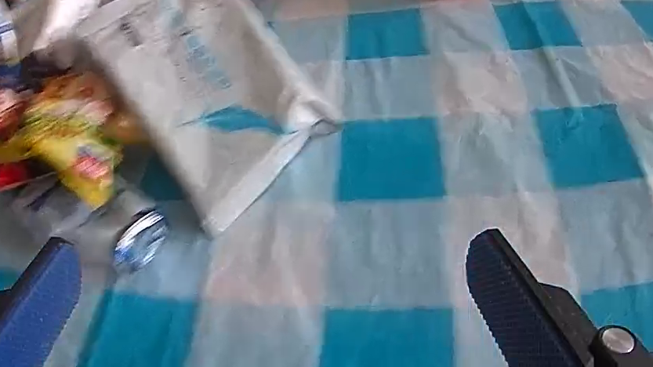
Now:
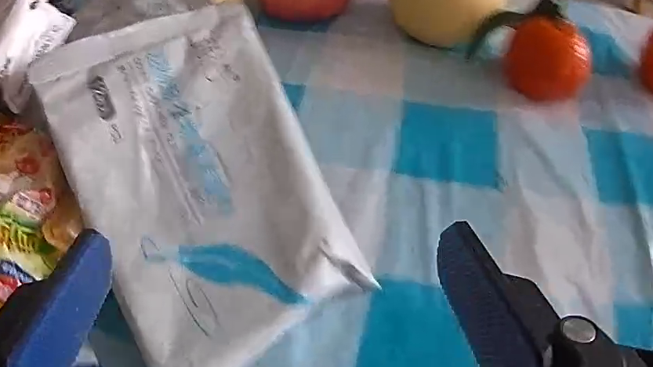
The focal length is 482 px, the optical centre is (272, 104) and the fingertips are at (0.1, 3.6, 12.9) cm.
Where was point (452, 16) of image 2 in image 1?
out of view
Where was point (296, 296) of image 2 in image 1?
[283, 129]
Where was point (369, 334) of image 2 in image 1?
[345, 157]
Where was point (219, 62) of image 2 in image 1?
out of view
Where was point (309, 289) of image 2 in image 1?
[289, 122]
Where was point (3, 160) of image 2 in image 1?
[67, 94]
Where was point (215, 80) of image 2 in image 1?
[205, 9]
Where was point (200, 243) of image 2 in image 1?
[214, 109]
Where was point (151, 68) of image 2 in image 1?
[161, 9]
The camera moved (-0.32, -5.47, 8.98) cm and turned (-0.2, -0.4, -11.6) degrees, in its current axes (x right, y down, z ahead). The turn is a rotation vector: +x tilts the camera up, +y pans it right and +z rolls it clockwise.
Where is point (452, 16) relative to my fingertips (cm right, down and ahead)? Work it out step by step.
In image 1: out of view, so can't triangulate
Depth by eye ≈ 28.6 cm
Right of the camera ≈ 11.4 cm
Down from the camera ≈ -5.5 cm
Offset = (right, down, depth) - fingertips = (11.4, -5.5, 28.6) - (0.1, 3.6, 12.9) = (11.3, -9.1, 15.7) cm
If I closed now, would that point be between the fingertips? no
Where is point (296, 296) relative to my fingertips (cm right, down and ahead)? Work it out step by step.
In image 1: (283, 129)
Lens distortion: small
With the camera's turn undone = (283, 129) rotated by (0.2, 0.4, 11.6) degrees = (281, 129)
Shift in y = 129 - 296 = -167 px
Pixels from centre = 129 - 104 = 25 px
Depth = (focal length * move down - pixels from centre * move ahead) / shift = (482 * (-5.47) - 25 * 8.98) / (-167) = (-2636.54 - 224.5) / (-167) = -2861.04 / (-167) = 17.1 cm
Right of the camera ≈ 0.9 cm
Down from the camera ≈ 7.2 cm
Offset = (right, down, depth) - fingertips = (0.9, 7.2, 17.1) - (0.1, 3.6, 12.9) = (0.8, 3.6, 4.2) cm
If I closed now, would that point be between the fingertips? no
